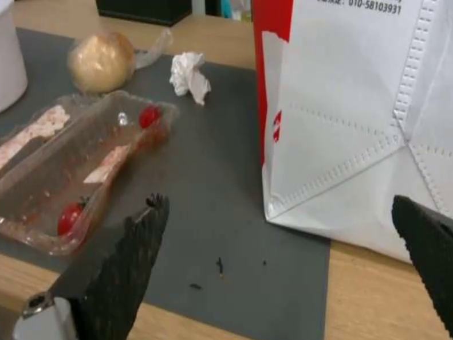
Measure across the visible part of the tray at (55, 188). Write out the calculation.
Real size ≈ 19.5 cm
Edges: (14, 239), (131, 95)
Size in pixels = √((131 - 14)² + (239 - 95)²) = 186 px
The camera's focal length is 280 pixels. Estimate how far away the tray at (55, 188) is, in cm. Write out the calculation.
Distance = focal length · real size / size in pixels = 280 · 19.5 / 186 = 29.4 cm
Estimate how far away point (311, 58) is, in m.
0.208
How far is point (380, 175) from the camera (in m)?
0.221
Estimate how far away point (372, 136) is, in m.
0.212
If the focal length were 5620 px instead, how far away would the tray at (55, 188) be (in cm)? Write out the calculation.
Distance = focal length · real size / size in pixels = 5620 · 19.5 / 186 = 589.2 cm
